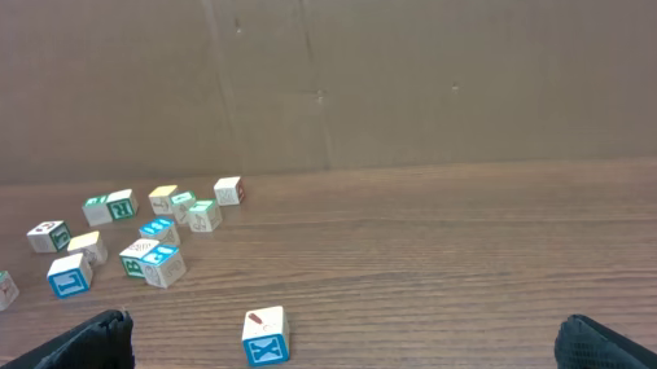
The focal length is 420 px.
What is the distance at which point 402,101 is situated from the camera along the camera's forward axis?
23.11 inches

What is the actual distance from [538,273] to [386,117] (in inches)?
12.31

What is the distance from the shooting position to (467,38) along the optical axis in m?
0.532

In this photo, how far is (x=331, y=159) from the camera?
25.64 inches

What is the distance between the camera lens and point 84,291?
46.3 cm

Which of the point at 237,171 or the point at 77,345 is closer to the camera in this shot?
the point at 77,345

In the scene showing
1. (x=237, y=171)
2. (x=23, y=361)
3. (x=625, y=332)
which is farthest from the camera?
(x=237, y=171)

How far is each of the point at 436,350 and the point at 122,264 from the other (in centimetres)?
37.0

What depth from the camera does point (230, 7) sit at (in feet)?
1.910

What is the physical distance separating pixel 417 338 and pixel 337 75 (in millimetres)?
385

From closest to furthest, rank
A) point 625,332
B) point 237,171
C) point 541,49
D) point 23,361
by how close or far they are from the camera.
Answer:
point 23,361 < point 625,332 < point 541,49 < point 237,171

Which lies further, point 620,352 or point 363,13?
point 363,13

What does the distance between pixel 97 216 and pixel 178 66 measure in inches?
9.63

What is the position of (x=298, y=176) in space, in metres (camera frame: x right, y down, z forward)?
(-0.044, -0.012, 0.653)

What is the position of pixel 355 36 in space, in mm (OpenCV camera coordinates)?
(38, -199, 562)

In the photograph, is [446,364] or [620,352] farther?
[446,364]

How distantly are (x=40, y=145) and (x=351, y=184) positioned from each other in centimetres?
59.5

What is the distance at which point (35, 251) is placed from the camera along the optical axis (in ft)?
1.851

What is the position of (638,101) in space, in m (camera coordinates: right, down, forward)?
(0.402, -0.108, 0.515)

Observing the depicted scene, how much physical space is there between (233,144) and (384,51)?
0.916 ft

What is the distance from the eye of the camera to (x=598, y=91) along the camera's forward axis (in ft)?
1.711

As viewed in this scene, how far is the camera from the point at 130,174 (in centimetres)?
76.8

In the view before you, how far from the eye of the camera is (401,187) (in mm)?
565
